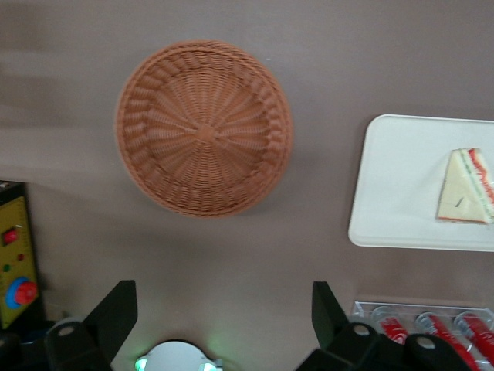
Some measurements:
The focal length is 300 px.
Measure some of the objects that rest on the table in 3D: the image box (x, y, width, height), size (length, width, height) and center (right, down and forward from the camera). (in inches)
- brown wicker basket: [116, 40, 177, 177]; [11.1, 11.0, 2.4]; [-2.8, -3.5, 20.5] in

